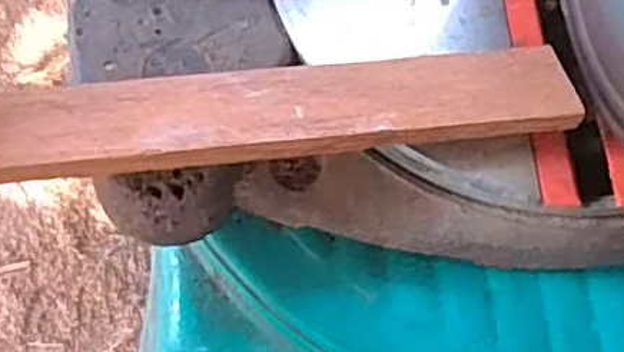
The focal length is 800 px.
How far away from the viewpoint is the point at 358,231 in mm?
310

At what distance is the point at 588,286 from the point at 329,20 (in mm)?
149

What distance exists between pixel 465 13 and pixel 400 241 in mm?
95

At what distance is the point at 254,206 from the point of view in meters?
0.319

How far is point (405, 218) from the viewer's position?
305 mm

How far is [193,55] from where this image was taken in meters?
0.302

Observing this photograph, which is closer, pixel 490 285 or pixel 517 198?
pixel 517 198

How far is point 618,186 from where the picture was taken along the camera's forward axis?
0.298m

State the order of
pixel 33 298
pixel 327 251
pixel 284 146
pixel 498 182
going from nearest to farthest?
pixel 284 146, pixel 498 182, pixel 327 251, pixel 33 298

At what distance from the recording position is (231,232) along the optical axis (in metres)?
0.327

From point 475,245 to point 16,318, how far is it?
556 millimetres

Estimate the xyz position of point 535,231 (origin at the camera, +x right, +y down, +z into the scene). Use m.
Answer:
(0.083, 0.020, 0.304)

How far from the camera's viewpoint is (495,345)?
1.045ft

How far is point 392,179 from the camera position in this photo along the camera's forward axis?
30.2 cm

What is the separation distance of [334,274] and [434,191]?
5.4 cm

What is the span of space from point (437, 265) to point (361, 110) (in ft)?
0.264

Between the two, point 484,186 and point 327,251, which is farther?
point 327,251

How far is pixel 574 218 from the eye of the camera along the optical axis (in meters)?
0.301

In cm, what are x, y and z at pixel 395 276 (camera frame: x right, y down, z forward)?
(3.3, 4.0, 32.0)

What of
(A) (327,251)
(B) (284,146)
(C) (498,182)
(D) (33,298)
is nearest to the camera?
(B) (284,146)

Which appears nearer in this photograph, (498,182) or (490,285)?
(498,182)

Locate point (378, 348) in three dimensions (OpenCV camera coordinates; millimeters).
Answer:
(25, 66, 312)

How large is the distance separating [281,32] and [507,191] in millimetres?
104
